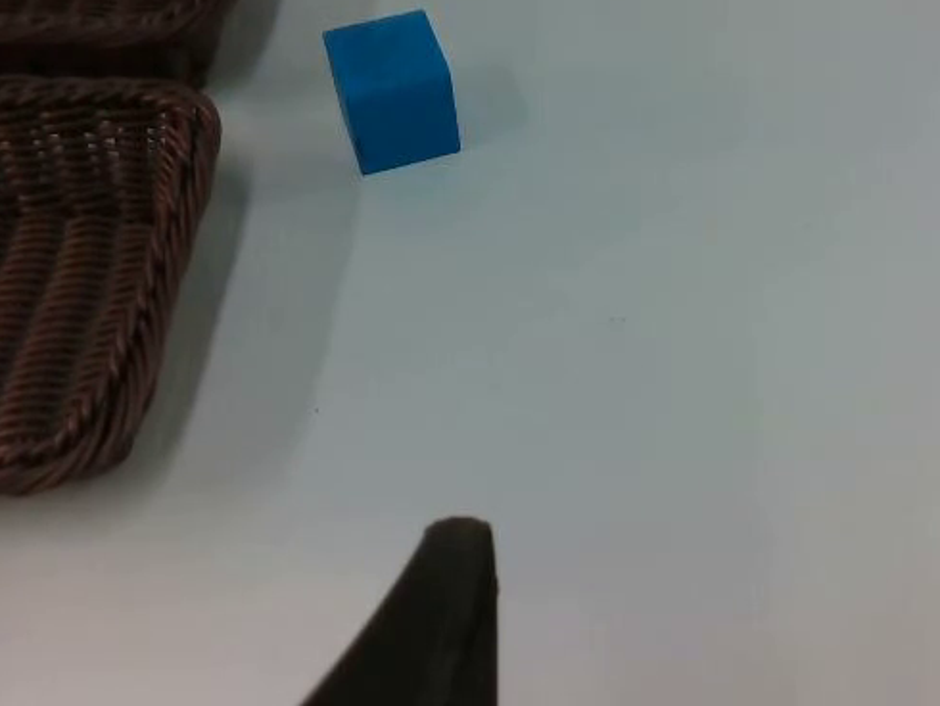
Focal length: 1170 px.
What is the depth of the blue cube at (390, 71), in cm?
53.8
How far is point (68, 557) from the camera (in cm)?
42.6
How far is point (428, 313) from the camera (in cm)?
49.3
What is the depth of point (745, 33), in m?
0.604
